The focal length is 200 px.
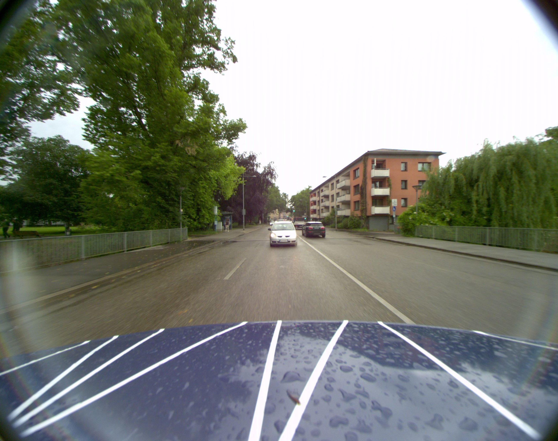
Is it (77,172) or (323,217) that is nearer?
(77,172)

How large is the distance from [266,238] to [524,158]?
20633mm

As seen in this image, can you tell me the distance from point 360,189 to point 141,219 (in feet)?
98.4

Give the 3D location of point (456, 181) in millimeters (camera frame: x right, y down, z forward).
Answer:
(15054, -3527, 16677)

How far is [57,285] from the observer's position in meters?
5.14

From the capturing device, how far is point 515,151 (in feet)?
47.1

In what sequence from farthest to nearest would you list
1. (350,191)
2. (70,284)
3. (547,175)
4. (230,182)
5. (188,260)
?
(350,191) > (230,182) > (547,175) > (188,260) > (70,284)

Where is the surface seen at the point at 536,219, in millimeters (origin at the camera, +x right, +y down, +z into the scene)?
(18643, -251, 14238)

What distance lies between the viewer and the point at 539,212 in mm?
14849

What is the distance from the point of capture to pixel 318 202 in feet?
201

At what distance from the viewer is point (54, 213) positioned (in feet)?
75.3

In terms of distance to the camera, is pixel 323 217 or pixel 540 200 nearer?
pixel 540 200

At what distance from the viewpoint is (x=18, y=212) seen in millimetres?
21676

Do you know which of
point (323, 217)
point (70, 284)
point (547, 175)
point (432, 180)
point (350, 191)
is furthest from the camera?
point (323, 217)

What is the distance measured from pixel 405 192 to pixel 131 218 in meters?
33.9

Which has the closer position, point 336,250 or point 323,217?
point 336,250

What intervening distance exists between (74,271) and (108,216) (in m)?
10.7

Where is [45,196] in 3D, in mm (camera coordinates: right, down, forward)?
(-26180, -2921, 21856)

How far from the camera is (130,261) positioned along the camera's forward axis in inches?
320

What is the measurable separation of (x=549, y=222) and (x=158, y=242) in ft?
91.5

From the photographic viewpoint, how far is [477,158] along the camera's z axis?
52.8ft

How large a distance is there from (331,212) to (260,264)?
42677mm

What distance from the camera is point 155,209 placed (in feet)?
51.3
